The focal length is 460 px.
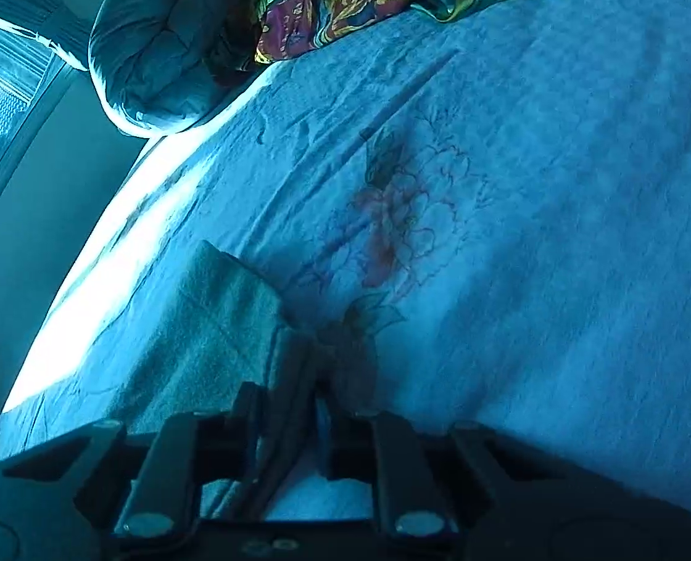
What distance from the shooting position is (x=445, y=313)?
0.458 ft

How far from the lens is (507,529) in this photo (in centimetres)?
5.5

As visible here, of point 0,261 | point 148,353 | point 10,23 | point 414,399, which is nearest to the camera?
point 414,399

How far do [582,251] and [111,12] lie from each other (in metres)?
0.708

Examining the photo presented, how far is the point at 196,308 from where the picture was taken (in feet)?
0.765

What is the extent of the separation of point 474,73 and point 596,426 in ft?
0.560

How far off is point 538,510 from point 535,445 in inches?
1.57

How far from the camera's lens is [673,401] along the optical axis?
77 mm

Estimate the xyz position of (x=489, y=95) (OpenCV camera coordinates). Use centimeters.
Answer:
(6.5, -8.0, 18.3)

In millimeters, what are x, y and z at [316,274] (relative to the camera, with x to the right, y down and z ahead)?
(-13, -3, 207)

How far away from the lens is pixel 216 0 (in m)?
0.574

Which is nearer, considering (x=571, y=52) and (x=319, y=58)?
(x=571, y=52)

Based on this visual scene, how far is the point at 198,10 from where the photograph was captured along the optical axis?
574mm

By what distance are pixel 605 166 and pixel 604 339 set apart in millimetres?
54

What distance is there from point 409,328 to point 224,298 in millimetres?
108

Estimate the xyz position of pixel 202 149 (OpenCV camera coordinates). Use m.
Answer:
(-0.170, -0.160, 0.520)

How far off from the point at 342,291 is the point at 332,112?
0.154 meters

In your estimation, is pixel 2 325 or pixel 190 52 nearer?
pixel 190 52

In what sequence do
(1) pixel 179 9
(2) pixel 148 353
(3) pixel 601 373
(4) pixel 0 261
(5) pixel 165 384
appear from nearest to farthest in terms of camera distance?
(3) pixel 601 373, (5) pixel 165 384, (2) pixel 148 353, (1) pixel 179 9, (4) pixel 0 261

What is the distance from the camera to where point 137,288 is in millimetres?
416

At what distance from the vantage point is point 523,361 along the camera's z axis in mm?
110

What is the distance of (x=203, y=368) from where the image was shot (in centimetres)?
19.0

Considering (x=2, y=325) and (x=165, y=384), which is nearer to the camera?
(x=165, y=384)
